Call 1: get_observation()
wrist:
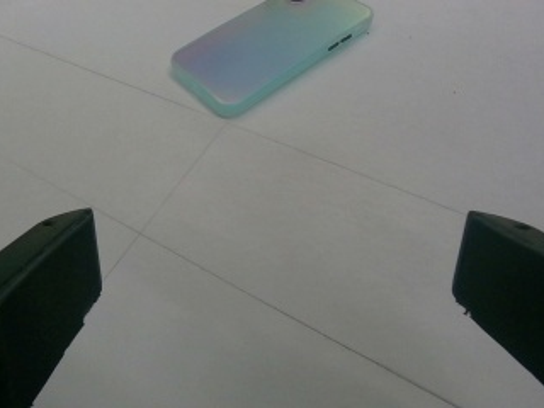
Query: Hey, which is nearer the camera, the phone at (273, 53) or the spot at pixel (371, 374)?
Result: spot at pixel (371, 374)
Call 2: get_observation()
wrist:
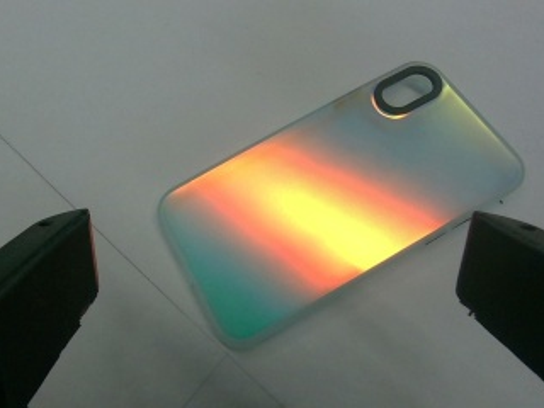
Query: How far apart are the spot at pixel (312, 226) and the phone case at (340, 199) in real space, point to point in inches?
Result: 0.7
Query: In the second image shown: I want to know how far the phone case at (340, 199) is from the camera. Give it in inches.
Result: 6.7
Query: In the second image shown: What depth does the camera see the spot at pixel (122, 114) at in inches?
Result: 7.3
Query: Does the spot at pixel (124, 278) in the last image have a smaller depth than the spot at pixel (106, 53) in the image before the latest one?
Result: Yes.
